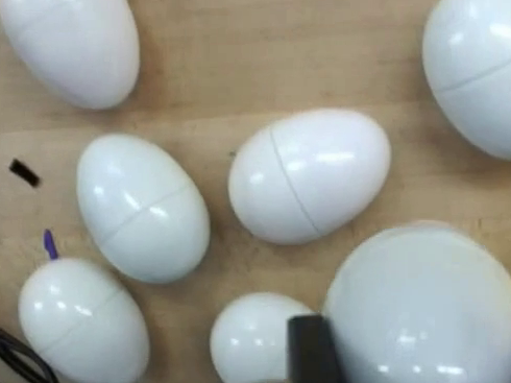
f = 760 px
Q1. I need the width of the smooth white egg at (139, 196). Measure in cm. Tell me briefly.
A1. 4.4 cm or so.

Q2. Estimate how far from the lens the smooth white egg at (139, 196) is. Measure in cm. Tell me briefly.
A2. Approximately 28.5 cm.

